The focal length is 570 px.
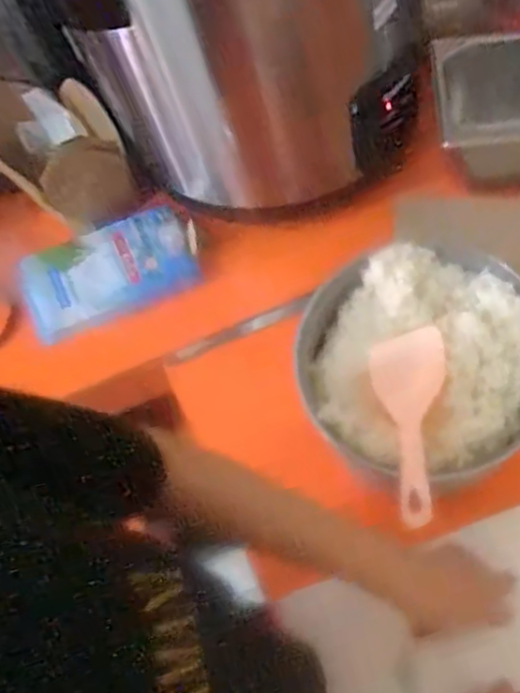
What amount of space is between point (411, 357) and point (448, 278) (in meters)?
0.087

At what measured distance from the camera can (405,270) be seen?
0.541 m

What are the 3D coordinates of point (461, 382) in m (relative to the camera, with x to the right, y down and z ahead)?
(0.181, 0.032, 0.487)

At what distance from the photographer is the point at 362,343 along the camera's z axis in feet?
1.768

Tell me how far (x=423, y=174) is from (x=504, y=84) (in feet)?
0.482

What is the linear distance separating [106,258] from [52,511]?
458mm

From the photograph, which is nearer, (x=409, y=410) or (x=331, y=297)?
(x=409, y=410)

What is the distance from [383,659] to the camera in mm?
515

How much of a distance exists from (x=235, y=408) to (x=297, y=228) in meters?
0.233

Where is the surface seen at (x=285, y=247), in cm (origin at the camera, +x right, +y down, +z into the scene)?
(4.4, -10.7, 76.3)

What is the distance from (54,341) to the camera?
774mm

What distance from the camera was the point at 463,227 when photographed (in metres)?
0.702

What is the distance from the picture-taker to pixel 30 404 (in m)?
0.365

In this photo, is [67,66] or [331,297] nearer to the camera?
[331,297]

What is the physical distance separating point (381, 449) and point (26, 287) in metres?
0.485

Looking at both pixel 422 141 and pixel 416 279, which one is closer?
pixel 416 279

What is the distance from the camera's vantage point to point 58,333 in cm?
76.9

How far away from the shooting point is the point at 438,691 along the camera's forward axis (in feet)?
1.555

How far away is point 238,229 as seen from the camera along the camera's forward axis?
2.540ft

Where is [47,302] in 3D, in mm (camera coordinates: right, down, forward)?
(-226, -30, 762)

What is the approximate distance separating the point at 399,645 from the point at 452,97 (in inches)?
25.62
